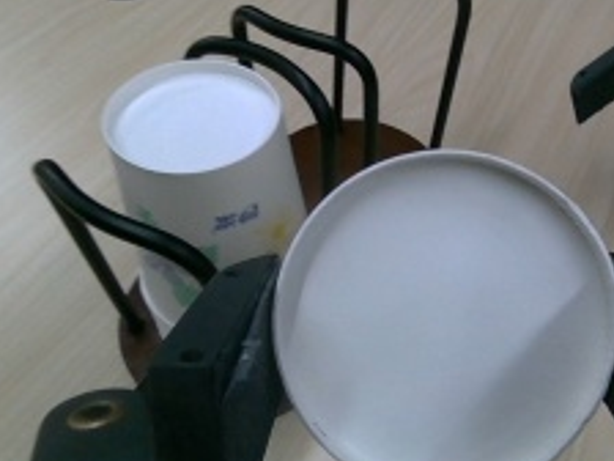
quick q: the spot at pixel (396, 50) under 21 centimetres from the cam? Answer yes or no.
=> No
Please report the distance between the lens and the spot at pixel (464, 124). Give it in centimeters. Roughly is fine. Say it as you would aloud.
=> Thirty-eight centimetres
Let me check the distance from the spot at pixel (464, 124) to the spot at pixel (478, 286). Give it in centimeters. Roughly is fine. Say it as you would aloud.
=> Thirty-two centimetres
